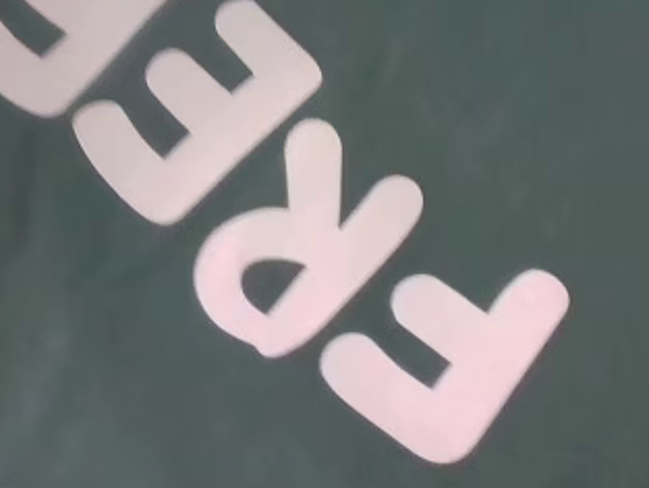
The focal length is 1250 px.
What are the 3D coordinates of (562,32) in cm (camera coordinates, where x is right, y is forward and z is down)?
(5.4, 28.2, -4.8)

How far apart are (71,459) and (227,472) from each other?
0.104 ft

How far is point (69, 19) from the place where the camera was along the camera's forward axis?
292mm

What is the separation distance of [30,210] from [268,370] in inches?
2.55

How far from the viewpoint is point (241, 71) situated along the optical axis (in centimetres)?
28.4

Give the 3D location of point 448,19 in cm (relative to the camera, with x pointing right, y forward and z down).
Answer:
(2.9, 28.5, -5.1)

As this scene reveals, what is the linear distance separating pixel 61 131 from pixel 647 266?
0.431 ft

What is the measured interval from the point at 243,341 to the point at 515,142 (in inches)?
2.88

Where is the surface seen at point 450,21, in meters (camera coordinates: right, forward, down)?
(0.029, 0.285, -0.051)

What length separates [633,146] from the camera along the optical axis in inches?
10.72

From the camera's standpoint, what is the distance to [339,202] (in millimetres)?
272

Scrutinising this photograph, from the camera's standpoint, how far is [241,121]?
0.919 ft

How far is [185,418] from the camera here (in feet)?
0.848

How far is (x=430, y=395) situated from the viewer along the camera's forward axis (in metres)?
0.257

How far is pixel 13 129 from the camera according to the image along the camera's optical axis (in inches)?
11.14

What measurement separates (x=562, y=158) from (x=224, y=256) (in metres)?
0.076

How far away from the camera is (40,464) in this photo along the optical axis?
257 mm

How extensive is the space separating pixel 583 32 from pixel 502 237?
0.053 m
